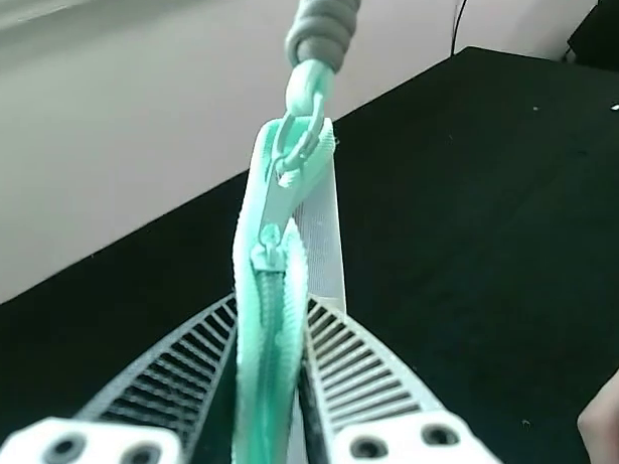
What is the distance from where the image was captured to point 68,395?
0.430 m

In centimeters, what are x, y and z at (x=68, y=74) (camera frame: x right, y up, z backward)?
(-25.7, 16.8, -48.6)

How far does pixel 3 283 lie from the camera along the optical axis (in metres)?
0.541

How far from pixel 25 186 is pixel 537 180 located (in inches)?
23.65

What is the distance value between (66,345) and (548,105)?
0.751 meters

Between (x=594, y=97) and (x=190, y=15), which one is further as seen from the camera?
(x=594, y=97)

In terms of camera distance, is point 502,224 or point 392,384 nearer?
point 392,384

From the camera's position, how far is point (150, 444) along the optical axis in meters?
0.073

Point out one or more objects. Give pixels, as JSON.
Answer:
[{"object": "grey bead", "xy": [324, 24]}]

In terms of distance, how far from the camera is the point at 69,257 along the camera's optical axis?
570 millimetres

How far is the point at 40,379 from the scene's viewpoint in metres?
0.453

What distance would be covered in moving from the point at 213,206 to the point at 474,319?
39.3 cm

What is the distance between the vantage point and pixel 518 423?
325 mm

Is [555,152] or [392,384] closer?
[392,384]

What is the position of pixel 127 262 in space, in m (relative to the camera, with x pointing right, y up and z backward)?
(-0.234, -0.039, -0.586)

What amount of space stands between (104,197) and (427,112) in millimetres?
528

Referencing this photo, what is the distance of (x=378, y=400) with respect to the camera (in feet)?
0.298

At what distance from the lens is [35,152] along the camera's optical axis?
0.500 metres
